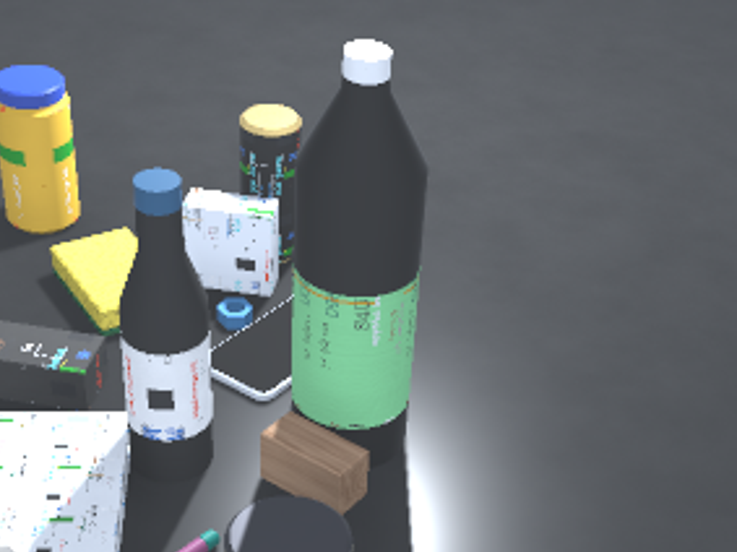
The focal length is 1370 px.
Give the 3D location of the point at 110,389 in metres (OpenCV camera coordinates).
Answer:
(-0.200, 0.088, 1.069)

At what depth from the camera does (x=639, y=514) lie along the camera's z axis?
97.7cm

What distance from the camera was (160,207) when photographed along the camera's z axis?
2.866ft

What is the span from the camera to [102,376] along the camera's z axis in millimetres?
1069

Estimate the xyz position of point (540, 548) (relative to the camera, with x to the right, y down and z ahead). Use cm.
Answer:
(12.1, 19.1, 94.3)

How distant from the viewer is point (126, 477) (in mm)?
983

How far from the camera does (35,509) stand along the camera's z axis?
3.017 feet

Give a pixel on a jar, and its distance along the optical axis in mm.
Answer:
[35, 147], 1196 mm

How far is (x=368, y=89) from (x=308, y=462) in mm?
262

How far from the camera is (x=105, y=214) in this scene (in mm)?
1283

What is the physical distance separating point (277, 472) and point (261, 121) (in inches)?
12.99

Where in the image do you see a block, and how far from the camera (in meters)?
(313, 462), 0.945 meters

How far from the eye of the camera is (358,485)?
0.964 metres

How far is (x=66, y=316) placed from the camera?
1.147m
